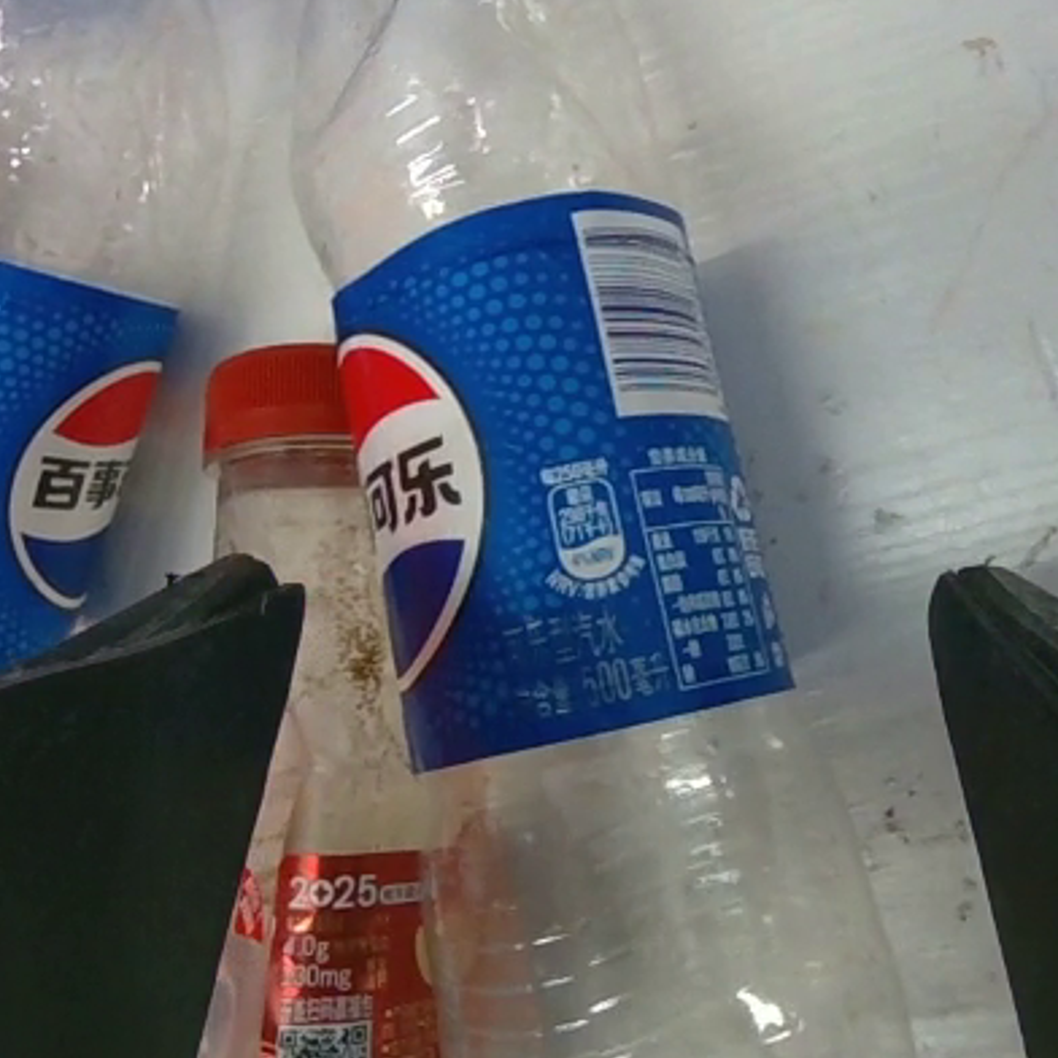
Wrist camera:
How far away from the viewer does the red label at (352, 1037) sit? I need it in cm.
17 centimetres
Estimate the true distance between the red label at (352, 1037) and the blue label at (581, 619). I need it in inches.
3 inches
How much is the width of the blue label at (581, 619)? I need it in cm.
5 centimetres
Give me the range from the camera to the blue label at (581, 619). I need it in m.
0.15 metres
